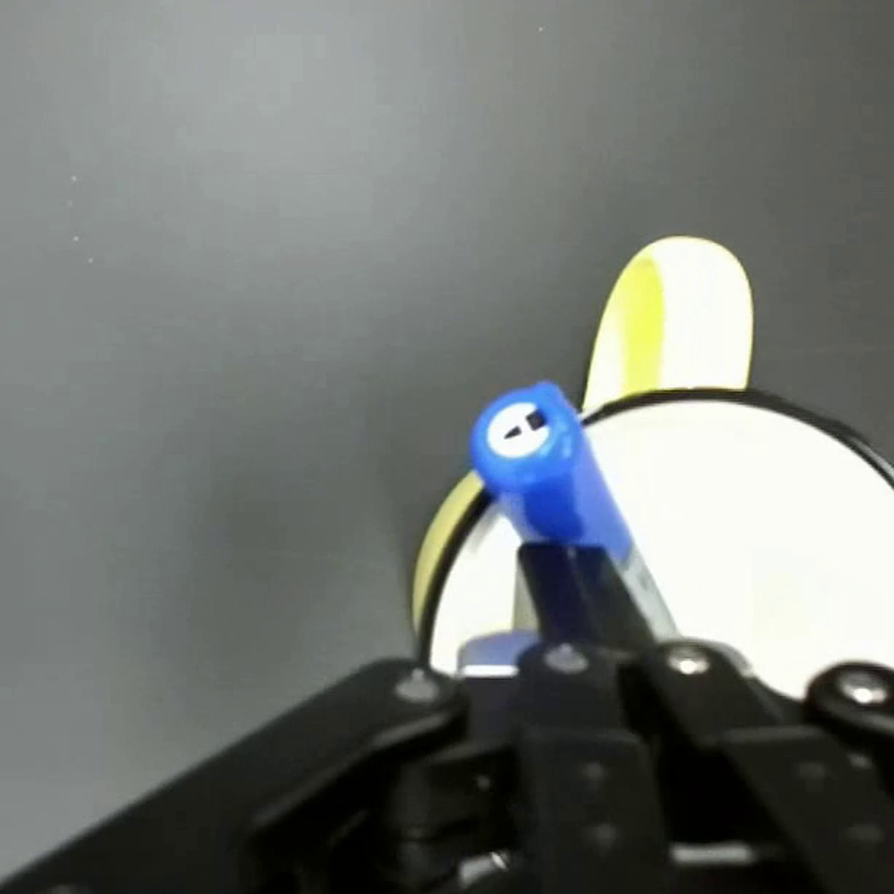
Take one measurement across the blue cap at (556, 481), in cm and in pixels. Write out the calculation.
True size ≈ 1.6 cm
Opposite edges: (500, 505), (596, 464)
Apparent size = √((596 - 500)² + (505 - 464)²) = 104 px
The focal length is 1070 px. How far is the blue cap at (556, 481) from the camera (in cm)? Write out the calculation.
Depth = focal length · true size / apparent size = 1070 · 1.6 / 104 = 16.5 cm
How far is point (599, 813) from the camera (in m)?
0.092
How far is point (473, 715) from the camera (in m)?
0.125
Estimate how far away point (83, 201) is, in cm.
26.4
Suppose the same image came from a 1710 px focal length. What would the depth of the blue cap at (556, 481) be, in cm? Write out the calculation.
Depth = focal length · true size / apparent size = 1710 · 1.6 / 104 = 26.3 cm
